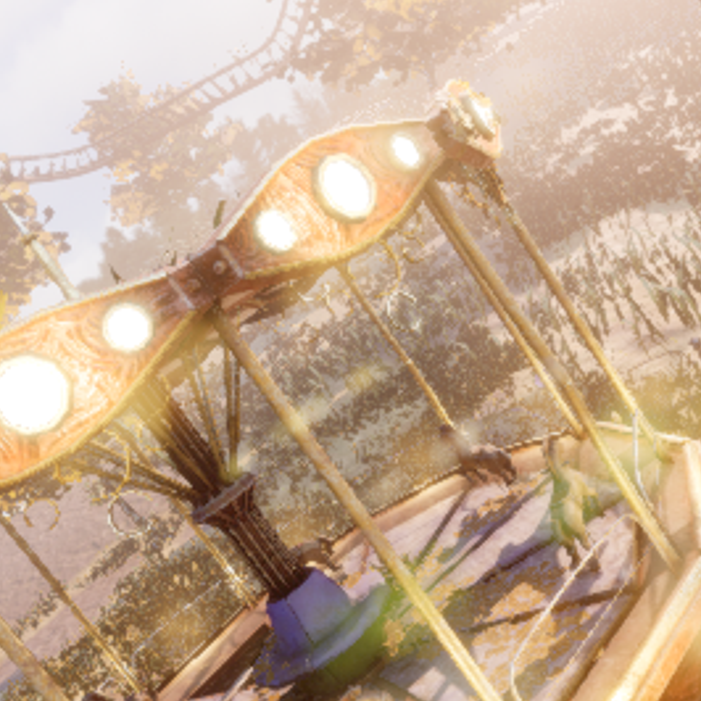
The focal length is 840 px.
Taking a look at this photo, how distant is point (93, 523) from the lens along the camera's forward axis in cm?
2815

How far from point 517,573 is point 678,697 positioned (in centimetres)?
218

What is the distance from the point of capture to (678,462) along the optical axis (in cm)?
756

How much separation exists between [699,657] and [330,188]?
4.31m

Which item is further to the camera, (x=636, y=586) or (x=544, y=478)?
(x=544, y=478)

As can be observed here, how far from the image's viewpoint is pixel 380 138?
203 inches

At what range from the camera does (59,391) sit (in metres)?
4.13

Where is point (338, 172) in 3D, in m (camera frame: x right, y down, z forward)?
(-0.06, -0.97, 4.83)

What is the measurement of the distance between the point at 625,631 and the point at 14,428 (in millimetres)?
4179

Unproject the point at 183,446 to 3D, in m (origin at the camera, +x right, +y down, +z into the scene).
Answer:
(-1.57, 0.94, 7.90)

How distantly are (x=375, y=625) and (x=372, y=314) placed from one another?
423 centimetres

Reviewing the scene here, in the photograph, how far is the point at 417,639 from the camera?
7.71 metres

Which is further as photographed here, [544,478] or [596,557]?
[544,478]

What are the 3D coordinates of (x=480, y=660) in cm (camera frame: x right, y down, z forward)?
(108, 258, 674)

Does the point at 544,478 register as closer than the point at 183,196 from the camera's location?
Yes

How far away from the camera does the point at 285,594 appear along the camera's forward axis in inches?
320

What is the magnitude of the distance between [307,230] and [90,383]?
1.41m

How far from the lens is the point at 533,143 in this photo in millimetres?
40345

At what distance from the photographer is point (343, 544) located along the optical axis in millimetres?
11808

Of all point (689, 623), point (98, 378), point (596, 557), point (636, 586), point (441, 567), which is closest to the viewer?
point (98, 378)

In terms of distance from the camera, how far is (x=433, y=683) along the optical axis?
6833mm

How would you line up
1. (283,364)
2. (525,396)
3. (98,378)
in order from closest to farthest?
(98,378) < (525,396) < (283,364)

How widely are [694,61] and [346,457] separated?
23198 mm
